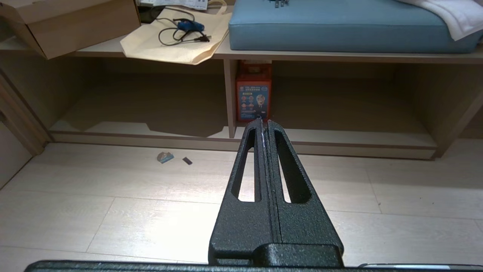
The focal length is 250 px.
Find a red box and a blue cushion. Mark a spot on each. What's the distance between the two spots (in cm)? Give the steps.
Red box: pixel (254, 78), depth ~ 92.0 cm
Blue cushion: pixel (336, 25), depth ~ 66.9 cm
Difference across the image ~ 23.0 cm
Depth difference = 92.0 - 66.9 = 25.1 cm
Total distance = sqrt(difference across the image**2 + depth difference**2) = sqrt(23.0**2 + 25.1**2) = 34.0 cm
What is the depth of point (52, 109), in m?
1.012
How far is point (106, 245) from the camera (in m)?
0.737
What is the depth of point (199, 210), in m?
0.825
